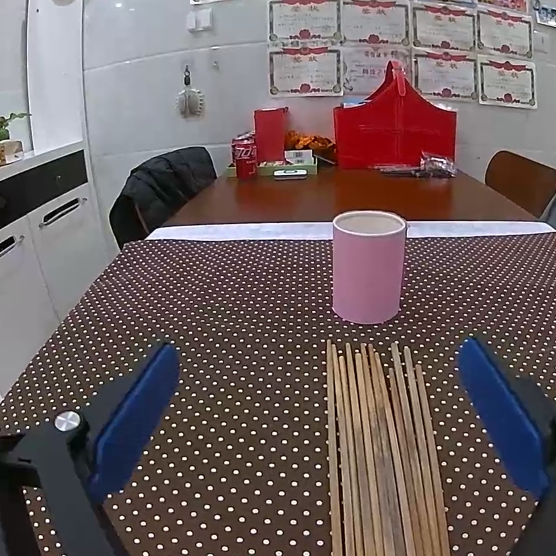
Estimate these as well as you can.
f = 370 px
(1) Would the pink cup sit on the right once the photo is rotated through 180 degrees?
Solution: No.
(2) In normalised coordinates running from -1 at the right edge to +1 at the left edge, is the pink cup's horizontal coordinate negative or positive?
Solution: Negative.
